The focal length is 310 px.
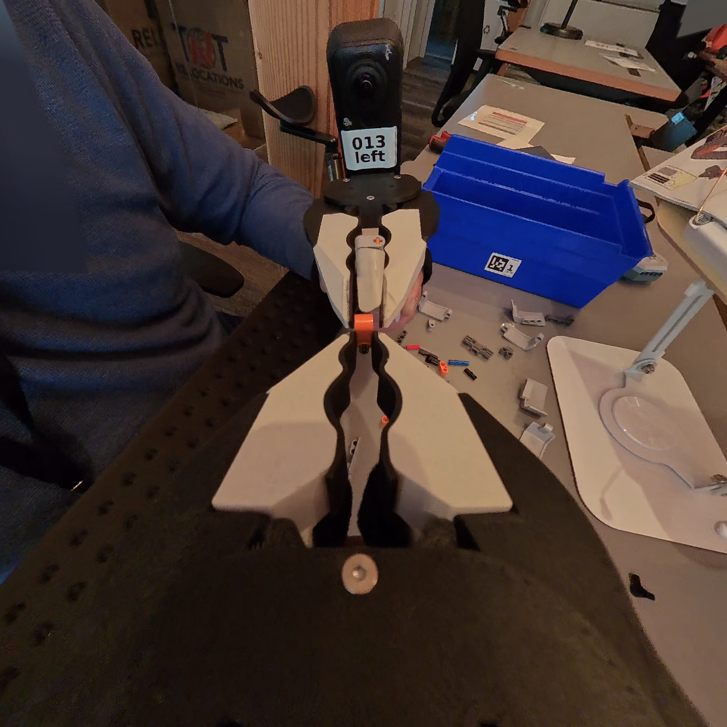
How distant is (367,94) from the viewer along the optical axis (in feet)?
0.63

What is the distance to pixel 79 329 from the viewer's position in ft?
0.76

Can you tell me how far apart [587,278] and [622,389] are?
5.82 inches

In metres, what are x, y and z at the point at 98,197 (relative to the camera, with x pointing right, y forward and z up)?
(-0.201, 0.231, 0.126)

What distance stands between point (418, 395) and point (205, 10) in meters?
3.16

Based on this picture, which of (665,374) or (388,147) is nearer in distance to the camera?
(388,147)

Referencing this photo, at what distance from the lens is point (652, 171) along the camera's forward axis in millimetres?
316

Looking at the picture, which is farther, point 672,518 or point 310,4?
point 310,4

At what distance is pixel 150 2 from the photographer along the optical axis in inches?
79.42

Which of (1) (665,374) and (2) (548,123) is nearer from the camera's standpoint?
(1) (665,374)

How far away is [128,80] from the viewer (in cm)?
26.1

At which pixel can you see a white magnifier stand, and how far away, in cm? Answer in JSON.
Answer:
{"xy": [637, 413], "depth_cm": 33.1}

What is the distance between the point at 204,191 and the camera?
1.125ft

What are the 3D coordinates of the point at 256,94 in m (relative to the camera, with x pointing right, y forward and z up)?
(-0.180, 0.512, 0.451)

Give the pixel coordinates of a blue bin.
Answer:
[531,220]

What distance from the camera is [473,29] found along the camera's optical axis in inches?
65.50

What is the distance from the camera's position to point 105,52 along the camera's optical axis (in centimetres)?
24.4

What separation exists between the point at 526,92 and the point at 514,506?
1.73 metres

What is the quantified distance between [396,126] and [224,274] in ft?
1.64
